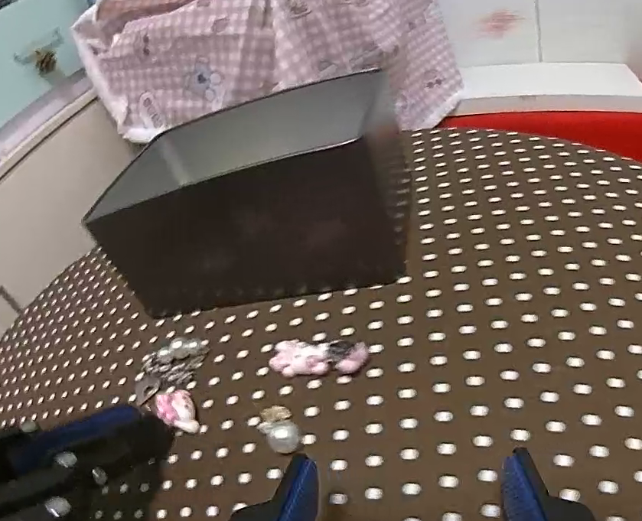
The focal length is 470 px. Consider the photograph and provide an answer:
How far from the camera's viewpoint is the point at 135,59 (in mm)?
825

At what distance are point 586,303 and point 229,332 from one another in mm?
155

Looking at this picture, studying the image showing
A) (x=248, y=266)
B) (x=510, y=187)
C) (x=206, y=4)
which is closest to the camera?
(x=248, y=266)

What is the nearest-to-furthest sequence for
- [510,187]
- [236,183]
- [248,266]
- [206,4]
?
[236,183]
[248,266]
[510,187]
[206,4]

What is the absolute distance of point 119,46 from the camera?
833mm

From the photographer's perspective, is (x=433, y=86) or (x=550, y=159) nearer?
(x=550, y=159)

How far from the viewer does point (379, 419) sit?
0.15 metres

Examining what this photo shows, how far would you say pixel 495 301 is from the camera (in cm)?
17.7

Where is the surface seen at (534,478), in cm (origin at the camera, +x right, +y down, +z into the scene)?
(4.7, 4.7, 8.9)

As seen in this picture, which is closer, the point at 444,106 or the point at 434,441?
the point at 434,441

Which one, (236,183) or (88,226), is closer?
(236,183)

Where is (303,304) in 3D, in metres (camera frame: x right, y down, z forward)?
(-0.008, 0.020, 0.212)

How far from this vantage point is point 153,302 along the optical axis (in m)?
0.24

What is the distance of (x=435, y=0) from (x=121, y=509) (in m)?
1.36

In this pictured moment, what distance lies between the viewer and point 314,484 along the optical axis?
111mm

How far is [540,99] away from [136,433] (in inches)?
46.52

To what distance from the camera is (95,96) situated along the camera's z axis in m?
0.89

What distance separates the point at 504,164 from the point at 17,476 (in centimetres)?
27.4

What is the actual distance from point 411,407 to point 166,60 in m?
0.85

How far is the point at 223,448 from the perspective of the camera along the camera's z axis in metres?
0.17

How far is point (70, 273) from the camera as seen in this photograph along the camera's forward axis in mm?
345

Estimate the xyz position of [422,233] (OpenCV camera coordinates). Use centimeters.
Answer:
(4.8, -1.3, 22.3)

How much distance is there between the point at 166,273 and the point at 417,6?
1124 mm
